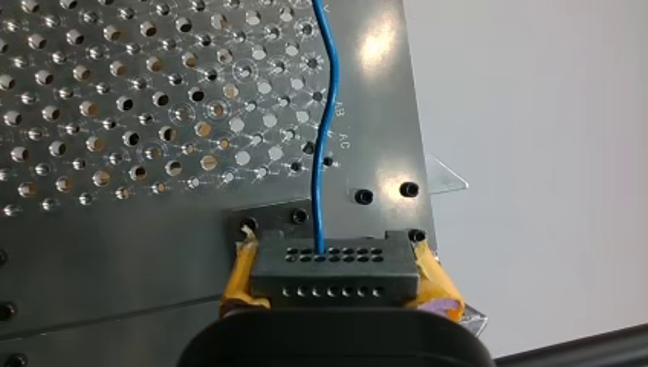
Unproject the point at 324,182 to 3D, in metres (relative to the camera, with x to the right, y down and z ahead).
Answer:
(-0.001, -0.008, 0.282)

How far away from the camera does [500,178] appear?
0.317 meters

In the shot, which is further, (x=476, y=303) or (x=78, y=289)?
(x=476, y=303)

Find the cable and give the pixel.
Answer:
(318, 155)

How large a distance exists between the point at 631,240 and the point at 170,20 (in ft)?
1.144

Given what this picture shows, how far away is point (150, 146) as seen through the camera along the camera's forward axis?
0.876 ft

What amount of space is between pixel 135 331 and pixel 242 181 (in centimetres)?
10.7

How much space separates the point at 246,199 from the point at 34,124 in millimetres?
124

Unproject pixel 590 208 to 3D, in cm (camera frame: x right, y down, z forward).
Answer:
(18.8, 0.9, 32.8)

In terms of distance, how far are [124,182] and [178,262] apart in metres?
0.055

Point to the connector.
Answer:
[336,271]

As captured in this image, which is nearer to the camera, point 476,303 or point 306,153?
point 306,153

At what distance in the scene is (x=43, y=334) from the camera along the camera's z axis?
26.2 centimetres

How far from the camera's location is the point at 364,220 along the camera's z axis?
11.27 inches

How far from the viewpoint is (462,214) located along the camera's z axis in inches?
12.47

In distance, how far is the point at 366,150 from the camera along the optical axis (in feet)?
0.935

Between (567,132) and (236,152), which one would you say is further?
(567,132)

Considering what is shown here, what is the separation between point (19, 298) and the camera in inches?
10.22

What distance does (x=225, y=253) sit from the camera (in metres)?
0.275
